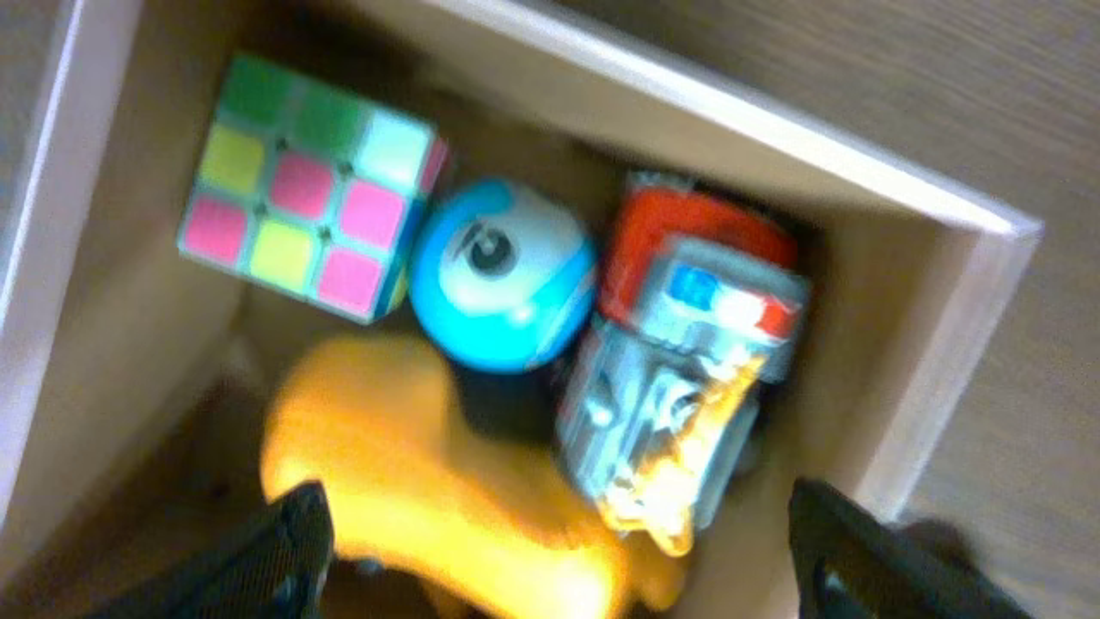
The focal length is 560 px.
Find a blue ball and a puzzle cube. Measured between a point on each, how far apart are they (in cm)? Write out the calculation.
Blue ball: at (502, 277), depth ≈ 16.2 cm
Puzzle cube: at (318, 207), depth ≈ 15.5 cm
Difference across the image ≈ 5.4 cm
Depth difference = 16.2 - 15.5 = 0.7 cm
Total distance = √(difference across the image² + depth difference²) = √(5.4² + 0.7²) = 5.4 cm
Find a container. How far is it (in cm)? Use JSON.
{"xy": [739, 128], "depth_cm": 12.0}
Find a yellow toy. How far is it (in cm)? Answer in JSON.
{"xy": [411, 475], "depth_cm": 15.9}
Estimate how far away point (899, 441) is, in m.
0.124
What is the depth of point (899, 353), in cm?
12.7
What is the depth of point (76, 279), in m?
0.125
